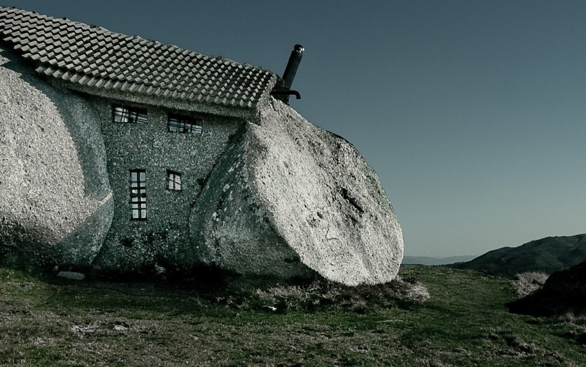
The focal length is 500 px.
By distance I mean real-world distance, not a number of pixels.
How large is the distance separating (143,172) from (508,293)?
1801 centimetres

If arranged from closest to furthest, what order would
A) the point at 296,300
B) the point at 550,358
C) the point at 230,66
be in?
the point at 550,358
the point at 296,300
the point at 230,66

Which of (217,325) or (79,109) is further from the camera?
(79,109)

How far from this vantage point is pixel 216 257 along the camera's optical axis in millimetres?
16975

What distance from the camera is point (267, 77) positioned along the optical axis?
22471 millimetres

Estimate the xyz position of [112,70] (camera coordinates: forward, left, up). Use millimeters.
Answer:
(18828, 6856, 4299)

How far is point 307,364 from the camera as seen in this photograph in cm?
989

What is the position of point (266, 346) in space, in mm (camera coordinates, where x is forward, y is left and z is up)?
(11070, 585, -3538)

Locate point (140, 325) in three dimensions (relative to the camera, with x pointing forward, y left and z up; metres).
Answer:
(11.91, 3.59, -3.32)

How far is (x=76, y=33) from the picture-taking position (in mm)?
20492

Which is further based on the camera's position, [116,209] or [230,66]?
[230,66]

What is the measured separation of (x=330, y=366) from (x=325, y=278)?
283 inches

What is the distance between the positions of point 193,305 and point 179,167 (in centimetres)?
621

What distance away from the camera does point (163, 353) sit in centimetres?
991

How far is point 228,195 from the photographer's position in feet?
56.6

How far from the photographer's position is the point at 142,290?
16.1 meters

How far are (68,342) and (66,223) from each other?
25.1 ft

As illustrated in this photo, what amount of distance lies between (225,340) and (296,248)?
5.67 metres

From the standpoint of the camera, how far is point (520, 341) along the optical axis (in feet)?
42.6

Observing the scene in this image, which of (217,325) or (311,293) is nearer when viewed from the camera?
(217,325)

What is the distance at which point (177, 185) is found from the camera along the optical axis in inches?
755

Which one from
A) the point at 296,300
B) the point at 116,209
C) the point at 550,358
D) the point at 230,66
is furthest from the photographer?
the point at 230,66

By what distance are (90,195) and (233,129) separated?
585 cm
